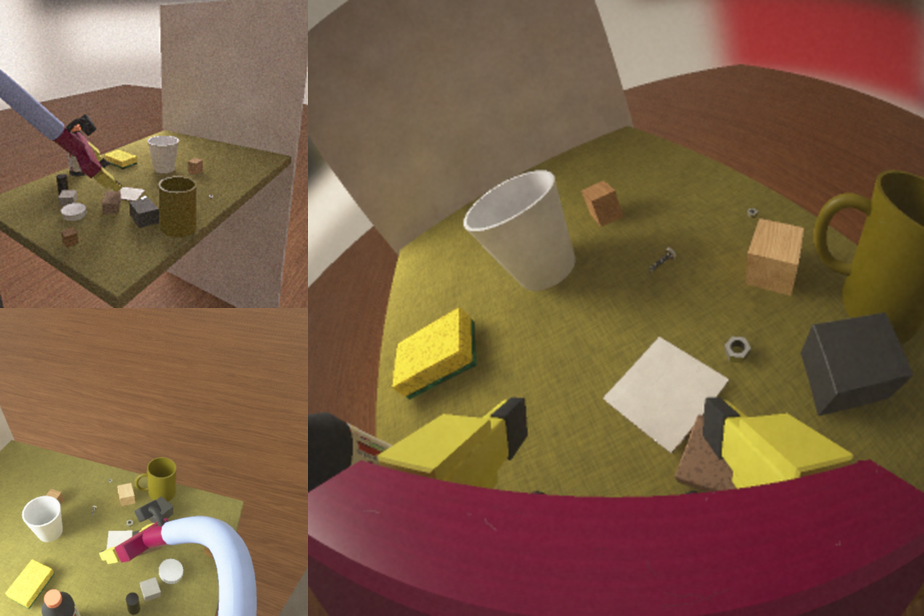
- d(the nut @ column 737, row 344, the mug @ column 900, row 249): 5.1 inches
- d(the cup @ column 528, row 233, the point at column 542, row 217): 0.7 inches
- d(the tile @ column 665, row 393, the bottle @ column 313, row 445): 9.1 inches
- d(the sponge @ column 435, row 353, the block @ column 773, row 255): 11.7 inches
